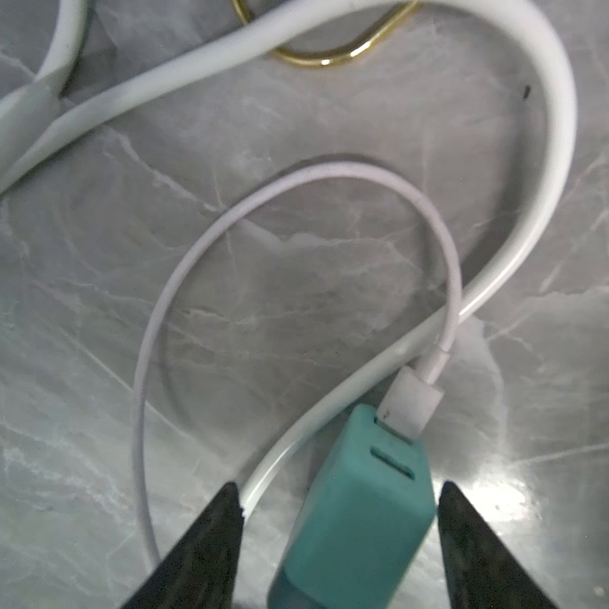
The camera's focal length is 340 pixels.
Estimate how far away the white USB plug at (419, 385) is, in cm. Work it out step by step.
Actual size ≈ 2.6 cm
Endpoints: (394, 432), (440, 348)
Size in the image = sqrt((440 - 394)^2 + (432 - 348)^2) = 96 px
Distance from the camera = focal length * actual size / size in the image = 340 * 2.6 / 96 = 9.2 cm
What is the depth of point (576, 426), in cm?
10.5
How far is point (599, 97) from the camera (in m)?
0.094
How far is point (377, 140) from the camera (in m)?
0.105
